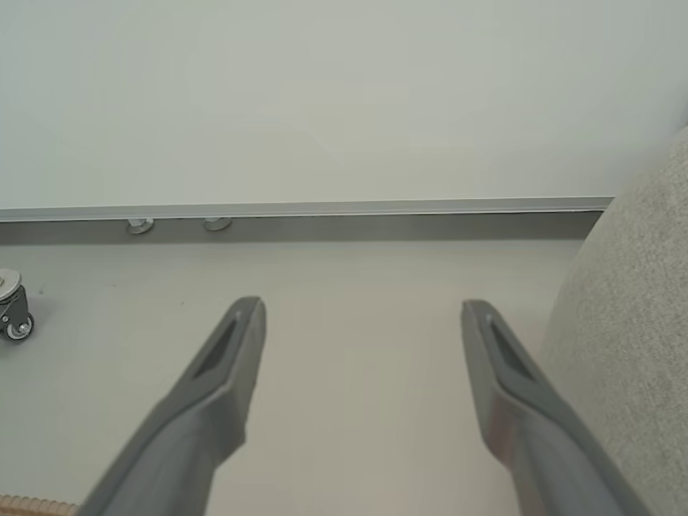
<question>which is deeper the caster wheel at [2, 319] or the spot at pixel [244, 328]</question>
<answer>caster wheel at [2, 319]</answer>
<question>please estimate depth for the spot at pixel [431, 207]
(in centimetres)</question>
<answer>56.5</answer>
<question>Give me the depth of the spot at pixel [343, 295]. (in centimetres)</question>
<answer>57.0</answer>
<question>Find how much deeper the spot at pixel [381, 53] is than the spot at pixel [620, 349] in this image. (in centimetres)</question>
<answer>24.2</answer>
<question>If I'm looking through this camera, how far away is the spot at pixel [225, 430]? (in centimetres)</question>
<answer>8.5</answer>
